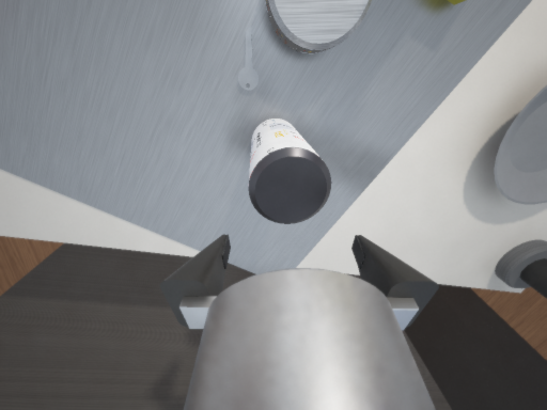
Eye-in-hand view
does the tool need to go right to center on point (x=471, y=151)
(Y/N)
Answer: Y
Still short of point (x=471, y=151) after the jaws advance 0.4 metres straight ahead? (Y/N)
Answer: N
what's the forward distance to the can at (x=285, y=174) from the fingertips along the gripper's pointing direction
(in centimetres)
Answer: about 2.0 centimetres
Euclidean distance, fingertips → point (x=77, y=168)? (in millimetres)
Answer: about 269 millimetres
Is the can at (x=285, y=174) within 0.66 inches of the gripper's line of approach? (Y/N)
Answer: N
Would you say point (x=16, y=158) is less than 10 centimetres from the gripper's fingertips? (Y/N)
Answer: N
